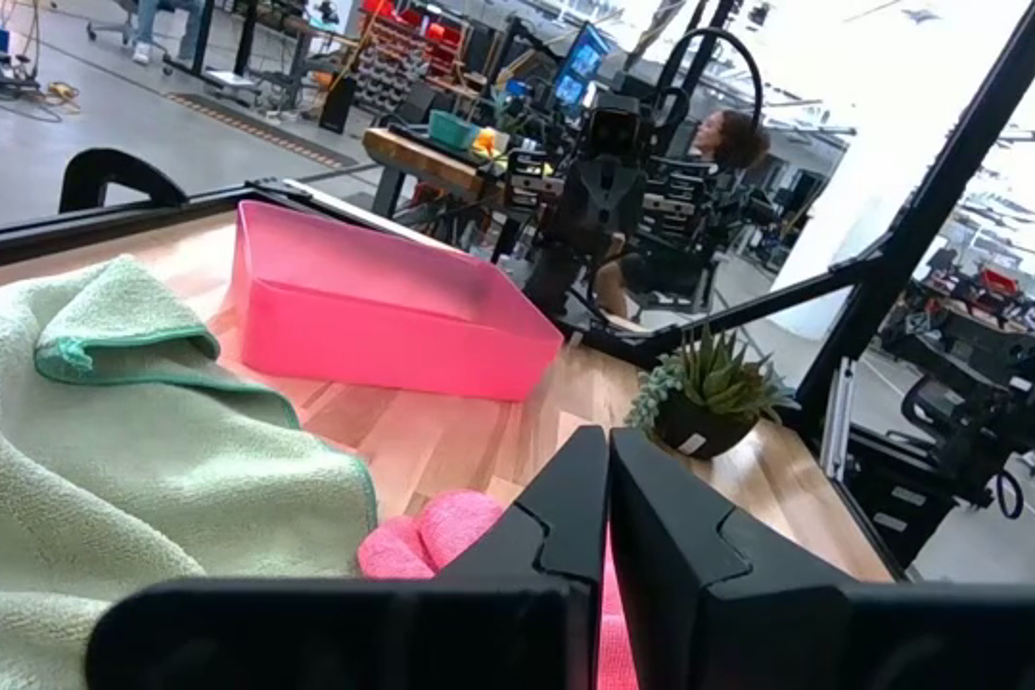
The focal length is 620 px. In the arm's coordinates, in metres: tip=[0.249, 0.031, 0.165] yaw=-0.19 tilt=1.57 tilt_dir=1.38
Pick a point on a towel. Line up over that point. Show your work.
Towel: at (140, 476)
Going straight down, the gripper lands: below the image
Error right in the image ≈ -0.148 m
Error up in the image ≈ 0.142 m
Image right, in the arm's axes = (cos(yaw), sin(yaw)) = (cos(-0.19), sin(-0.19)) = (0.982, -0.189)
Image up, in the arm's axes = (-sin(yaw), cos(yaw)) = (0.189, 0.982)
Move = error right × image right + error up × image up = -0.148 × (0.982, -0.189) + 0.142 × (0.189, 0.982) = (-0.118, 0.167) m
Target = tip + move = (0.249, 0.031) + (-0.118, 0.167) = (0.131, 0.198) m
Distance to move = √((-0.118)² + 0.167²) = 0.204 m
Lined up before moving (within 0.02 m)? 0.204 ≥ 0.02, so no
